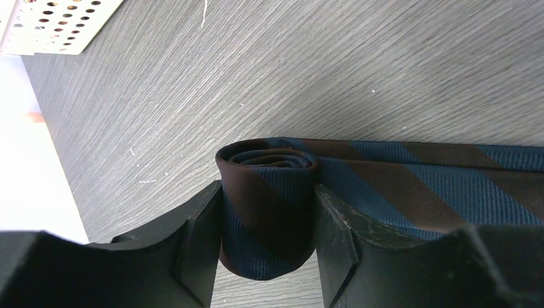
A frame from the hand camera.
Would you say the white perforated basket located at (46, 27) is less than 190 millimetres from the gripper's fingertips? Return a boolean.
false

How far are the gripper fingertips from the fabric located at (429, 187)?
82 millimetres

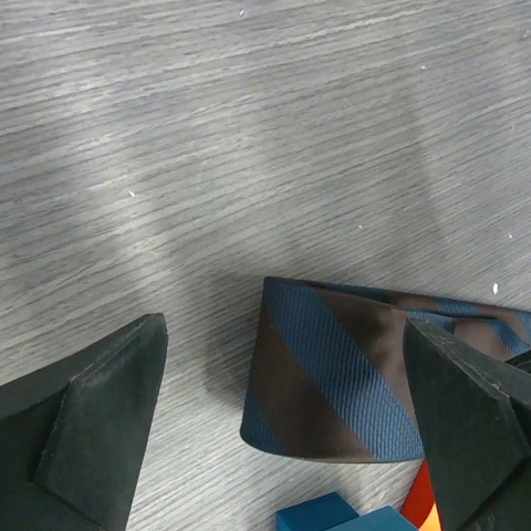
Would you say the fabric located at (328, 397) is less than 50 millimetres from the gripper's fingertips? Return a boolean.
true

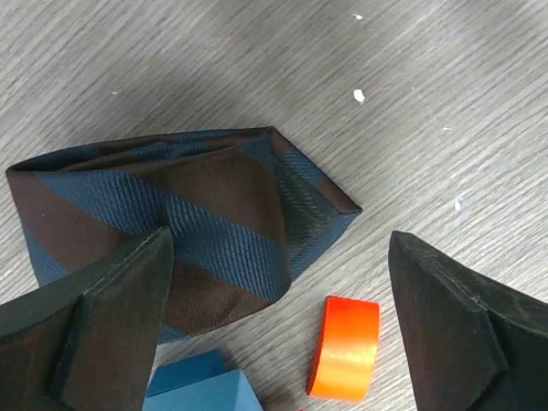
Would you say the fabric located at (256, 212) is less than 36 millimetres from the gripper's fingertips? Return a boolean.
true

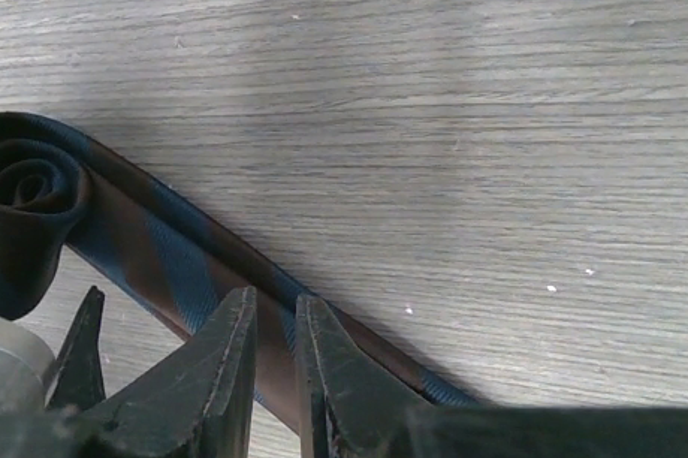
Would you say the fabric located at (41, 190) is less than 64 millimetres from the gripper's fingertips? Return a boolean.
false

